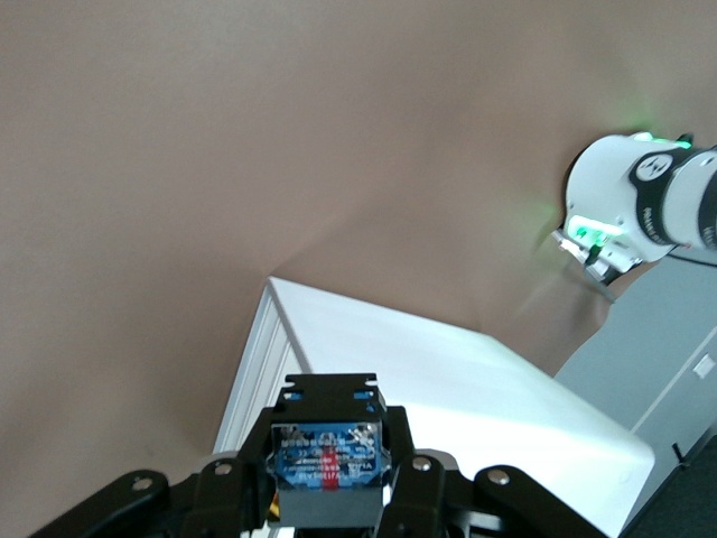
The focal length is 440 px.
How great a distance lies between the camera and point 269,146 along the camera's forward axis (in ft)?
1.59

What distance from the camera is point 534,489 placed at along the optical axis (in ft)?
0.34

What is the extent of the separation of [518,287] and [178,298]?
0.48m

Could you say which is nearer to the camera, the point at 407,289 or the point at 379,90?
the point at 379,90

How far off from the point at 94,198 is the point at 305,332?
0.27 meters

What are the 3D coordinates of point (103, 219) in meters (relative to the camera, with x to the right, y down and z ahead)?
(-0.271, -0.054, 0.453)

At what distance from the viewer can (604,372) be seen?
0.83m

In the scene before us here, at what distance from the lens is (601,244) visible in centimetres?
63.0

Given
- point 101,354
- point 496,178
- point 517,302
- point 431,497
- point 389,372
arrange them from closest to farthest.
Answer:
point 431,497
point 389,372
point 101,354
point 496,178
point 517,302

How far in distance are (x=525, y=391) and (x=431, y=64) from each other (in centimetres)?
39.0

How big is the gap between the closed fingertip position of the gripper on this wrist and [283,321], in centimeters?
25.5

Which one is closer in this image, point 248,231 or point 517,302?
point 248,231

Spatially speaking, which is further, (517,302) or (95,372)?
(517,302)

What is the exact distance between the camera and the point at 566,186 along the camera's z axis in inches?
25.05

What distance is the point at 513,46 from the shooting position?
548 mm

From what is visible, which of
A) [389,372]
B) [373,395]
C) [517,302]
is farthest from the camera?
[517,302]

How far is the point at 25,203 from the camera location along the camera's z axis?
16.80 inches

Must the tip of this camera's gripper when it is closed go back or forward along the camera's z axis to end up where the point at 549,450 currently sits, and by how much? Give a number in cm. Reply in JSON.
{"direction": "forward", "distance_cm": 19.1}

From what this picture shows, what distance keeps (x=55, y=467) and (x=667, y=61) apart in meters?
0.99

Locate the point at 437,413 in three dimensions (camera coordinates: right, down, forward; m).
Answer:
(0.056, 0.104, 0.315)

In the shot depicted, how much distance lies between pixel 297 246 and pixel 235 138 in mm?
141

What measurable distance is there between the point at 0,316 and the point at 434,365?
450 millimetres

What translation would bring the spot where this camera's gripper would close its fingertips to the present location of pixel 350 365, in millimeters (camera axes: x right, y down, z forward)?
(2, 15, 176)

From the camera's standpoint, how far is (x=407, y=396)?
1.059ft

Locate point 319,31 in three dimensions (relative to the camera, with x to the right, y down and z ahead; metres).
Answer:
(-0.045, -0.260, 0.469)

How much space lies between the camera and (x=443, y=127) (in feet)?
1.80

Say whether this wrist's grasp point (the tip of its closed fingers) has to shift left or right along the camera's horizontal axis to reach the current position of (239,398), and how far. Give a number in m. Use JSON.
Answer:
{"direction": "left", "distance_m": 0.130}
